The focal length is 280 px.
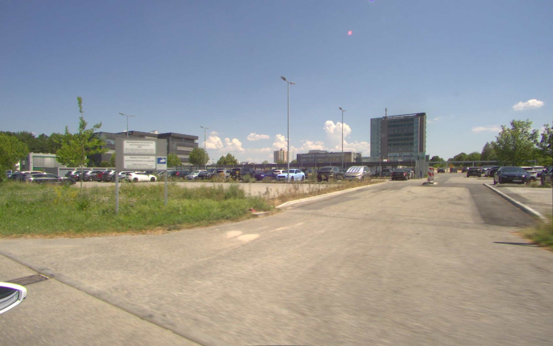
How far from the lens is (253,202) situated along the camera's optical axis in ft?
32.5

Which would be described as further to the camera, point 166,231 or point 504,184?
point 504,184

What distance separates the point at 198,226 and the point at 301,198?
6064mm

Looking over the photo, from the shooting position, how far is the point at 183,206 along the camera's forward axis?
909 cm

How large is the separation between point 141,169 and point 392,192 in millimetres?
13629

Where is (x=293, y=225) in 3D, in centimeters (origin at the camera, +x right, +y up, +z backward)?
(44, -122, -769)

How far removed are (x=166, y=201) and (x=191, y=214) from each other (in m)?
1.41

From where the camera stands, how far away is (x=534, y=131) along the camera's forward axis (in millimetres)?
43453

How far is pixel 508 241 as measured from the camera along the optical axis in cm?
571

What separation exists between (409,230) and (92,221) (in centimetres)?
849

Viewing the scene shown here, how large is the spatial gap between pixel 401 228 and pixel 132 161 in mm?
8129

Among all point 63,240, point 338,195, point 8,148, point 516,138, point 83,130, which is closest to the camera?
point 63,240

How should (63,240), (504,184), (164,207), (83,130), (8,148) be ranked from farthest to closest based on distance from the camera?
1. (8,148)
2. (504,184)
3. (83,130)
4. (164,207)
5. (63,240)

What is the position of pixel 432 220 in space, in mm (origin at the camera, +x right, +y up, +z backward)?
(4432, -1146, -8073)

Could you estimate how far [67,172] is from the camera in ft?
175

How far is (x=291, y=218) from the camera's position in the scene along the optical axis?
341 inches

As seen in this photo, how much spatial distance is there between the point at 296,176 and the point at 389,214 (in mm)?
22782

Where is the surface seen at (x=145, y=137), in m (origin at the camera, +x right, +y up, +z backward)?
(-4.18, 1.25, -9.00)

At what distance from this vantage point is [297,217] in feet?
29.0

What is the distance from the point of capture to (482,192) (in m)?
16.1

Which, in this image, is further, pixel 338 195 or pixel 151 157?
pixel 338 195

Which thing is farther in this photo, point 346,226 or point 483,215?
point 483,215

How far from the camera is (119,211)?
8.86 m
